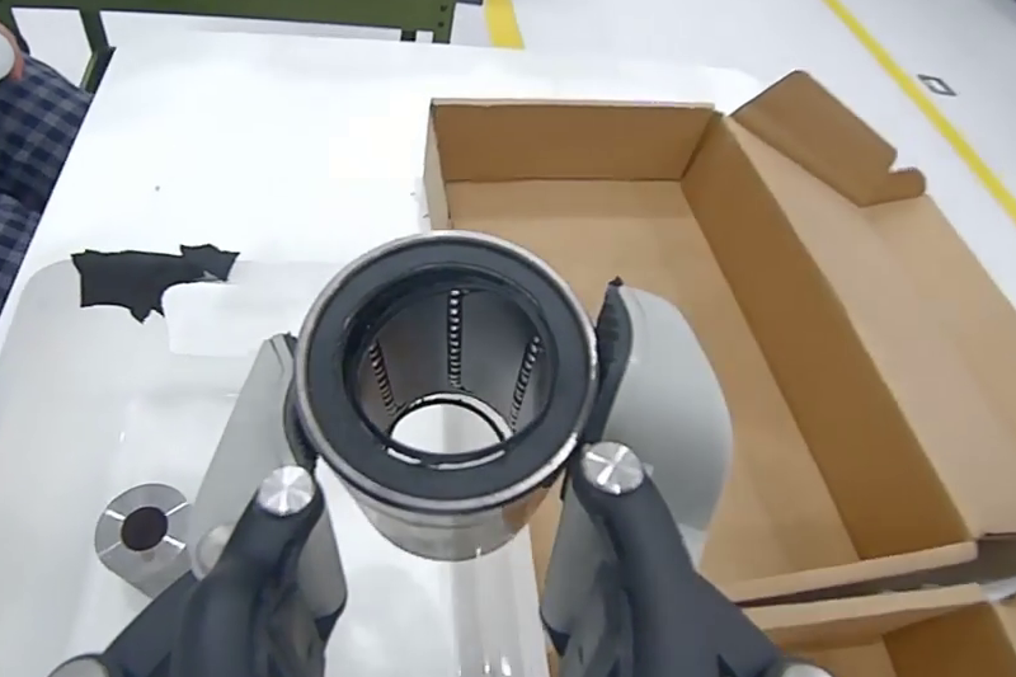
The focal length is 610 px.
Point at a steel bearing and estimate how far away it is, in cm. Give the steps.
Position in the image: (443, 464)
Edge pixels: (338, 474), (570, 290)
Size in the image = √((570 − 338)² + (474 − 290)²) = 296 px
Physical size ≈ 5.2 cm
Distance = focal length × physical size / size in the image = 610 × 5.2 / 296 = 10.7 cm
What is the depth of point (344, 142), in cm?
46.3
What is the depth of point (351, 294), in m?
0.11
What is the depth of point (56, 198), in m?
0.40
